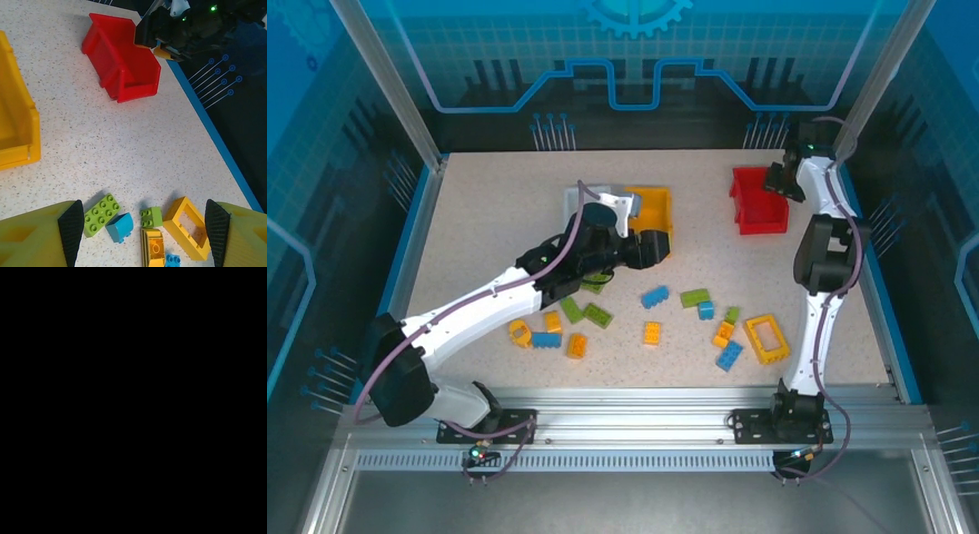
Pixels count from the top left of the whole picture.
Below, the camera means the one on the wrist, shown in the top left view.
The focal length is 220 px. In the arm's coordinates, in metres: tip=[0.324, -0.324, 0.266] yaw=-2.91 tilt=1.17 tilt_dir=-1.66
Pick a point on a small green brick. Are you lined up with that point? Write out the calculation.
Small green brick: at (151, 216)
Going straight down, the gripper lands at: (25, 253)
Offset right in the picture ≈ 0.173 m
Offset up in the picture ≈ 0.063 m
Picture right, in the arm's axes = (cos(yaw), sin(yaw)) = (cos(-2.91), sin(-2.91)) = (-0.973, -0.230)
Picture up, in the arm's axes = (-sin(yaw), cos(yaw)) = (0.230, -0.973)
Move = offset right × picture right + offset up × picture up = 0.173 × (-0.973, -0.230) + 0.063 × (0.230, -0.973) = (-0.154, -0.101) m
New position = tip + move = (0.324, -0.324) + (-0.154, -0.101) = (0.170, -0.425) m
Distance to move = √((-0.154)² + (-0.101)²) = 0.184 m
Lined up (within 0.02 m)? 0.184 ≥ 0.02, so no
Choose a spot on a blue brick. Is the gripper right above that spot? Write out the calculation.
Blue brick: at (120, 227)
Going straight down, the gripper lands at: (25, 253)
Offset right in the picture ≈ 0.115 m
Offset up in the picture ≈ 0.039 m
Picture right, in the arm's axes = (cos(yaw), sin(yaw)) = (cos(-2.91), sin(-2.91)) = (-0.973, -0.230)
Picture up, in the arm's axes = (-sin(yaw), cos(yaw)) = (0.230, -0.973)
Move = offset right × picture right + offset up × picture up = 0.115 × (-0.973, -0.230) + 0.039 × (0.230, -0.973) = (-0.103, -0.064) m
New position = tip + move = (0.324, -0.324) + (-0.103, -0.064) = (0.221, -0.388) m
Distance to move = √((-0.103)² + (-0.064)²) = 0.121 m
Lined up (within 0.02 m)? 0.121 ≥ 0.02, so no
